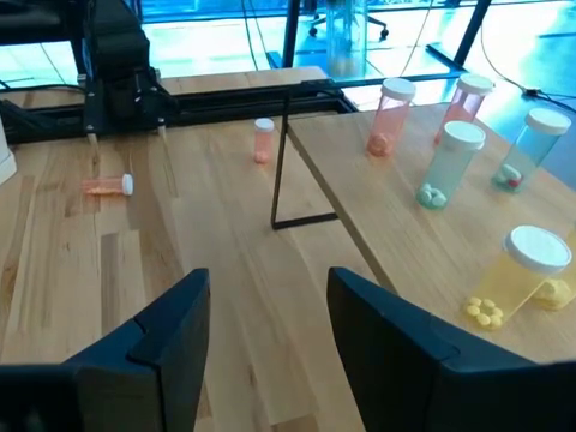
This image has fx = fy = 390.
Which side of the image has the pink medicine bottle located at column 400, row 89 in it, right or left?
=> Right
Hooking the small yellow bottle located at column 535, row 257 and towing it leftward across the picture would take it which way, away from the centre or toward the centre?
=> Toward the centre
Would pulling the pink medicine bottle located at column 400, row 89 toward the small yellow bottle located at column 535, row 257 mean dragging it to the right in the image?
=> Yes
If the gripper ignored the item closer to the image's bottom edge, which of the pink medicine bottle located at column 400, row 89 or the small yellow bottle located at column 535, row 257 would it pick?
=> The pink medicine bottle
